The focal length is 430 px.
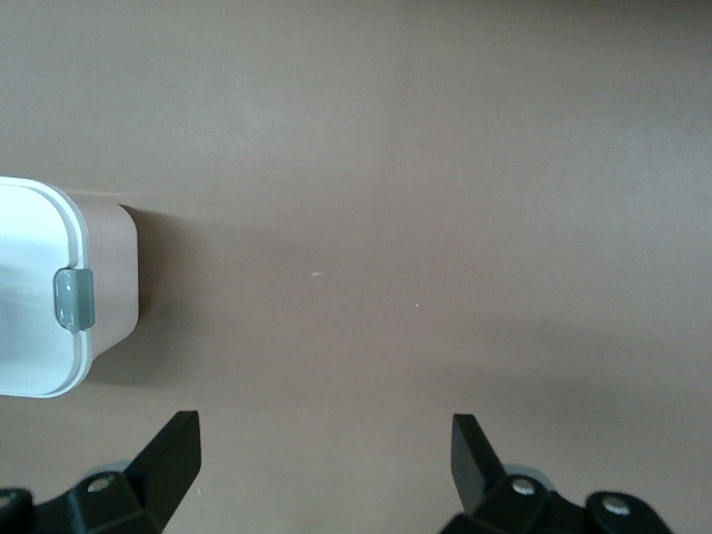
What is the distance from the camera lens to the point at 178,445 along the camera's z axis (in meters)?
0.132

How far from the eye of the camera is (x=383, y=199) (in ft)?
1.811

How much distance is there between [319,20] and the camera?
526 millimetres

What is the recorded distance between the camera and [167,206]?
0.580m

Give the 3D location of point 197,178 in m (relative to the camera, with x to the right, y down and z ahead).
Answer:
(-0.214, -0.120, 0.570)

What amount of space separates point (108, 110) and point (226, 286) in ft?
0.921

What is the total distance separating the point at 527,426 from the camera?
57.9 cm

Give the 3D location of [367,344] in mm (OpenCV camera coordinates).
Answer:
(12, 102, 583)

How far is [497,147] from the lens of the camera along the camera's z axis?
1.736ft

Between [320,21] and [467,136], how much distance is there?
0.230m

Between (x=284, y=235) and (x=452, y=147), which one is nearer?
(x=452, y=147)

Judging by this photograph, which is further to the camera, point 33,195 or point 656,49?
point 656,49

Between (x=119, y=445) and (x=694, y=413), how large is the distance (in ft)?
2.646

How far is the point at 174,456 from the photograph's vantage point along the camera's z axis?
128mm

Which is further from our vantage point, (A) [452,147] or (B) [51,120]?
(B) [51,120]

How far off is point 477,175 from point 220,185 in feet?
1.092

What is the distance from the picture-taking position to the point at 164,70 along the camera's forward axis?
55.4cm

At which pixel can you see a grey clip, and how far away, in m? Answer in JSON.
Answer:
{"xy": [73, 299], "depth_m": 0.439}
